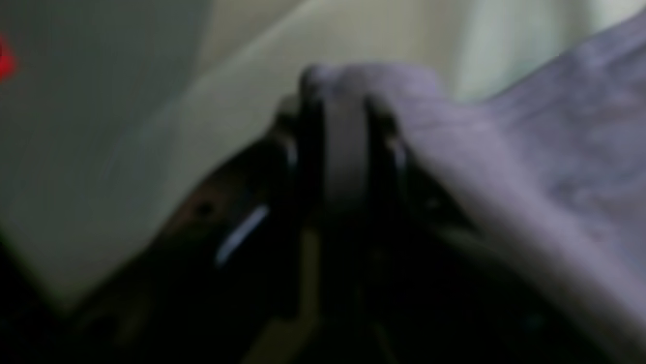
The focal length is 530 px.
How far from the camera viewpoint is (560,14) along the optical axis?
0.285m

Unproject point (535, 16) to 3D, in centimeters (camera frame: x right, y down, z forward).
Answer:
(11.5, -9.0, 28.2)

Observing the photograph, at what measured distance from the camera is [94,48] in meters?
0.235

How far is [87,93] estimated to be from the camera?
0.230 m

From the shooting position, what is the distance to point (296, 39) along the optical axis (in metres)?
0.254

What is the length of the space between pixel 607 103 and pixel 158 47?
0.228 metres

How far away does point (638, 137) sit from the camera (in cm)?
27.0

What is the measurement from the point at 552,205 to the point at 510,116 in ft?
0.158

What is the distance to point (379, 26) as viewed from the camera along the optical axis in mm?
264

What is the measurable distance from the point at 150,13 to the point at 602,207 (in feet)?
0.779

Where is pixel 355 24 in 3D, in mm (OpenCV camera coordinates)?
(16, -79, 262)

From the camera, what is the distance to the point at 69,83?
0.752ft

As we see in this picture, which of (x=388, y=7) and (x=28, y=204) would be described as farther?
(x=388, y=7)

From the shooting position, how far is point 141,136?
229 mm

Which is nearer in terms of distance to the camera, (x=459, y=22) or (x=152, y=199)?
(x=152, y=199)

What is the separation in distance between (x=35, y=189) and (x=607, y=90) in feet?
0.917

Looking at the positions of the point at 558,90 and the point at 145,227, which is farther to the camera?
the point at 558,90

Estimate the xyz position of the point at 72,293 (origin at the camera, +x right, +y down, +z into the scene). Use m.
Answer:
(-0.098, 0.044, 0.207)

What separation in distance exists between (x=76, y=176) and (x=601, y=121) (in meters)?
0.253

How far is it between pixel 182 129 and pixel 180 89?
1.9 centimetres

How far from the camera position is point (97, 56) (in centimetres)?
23.5
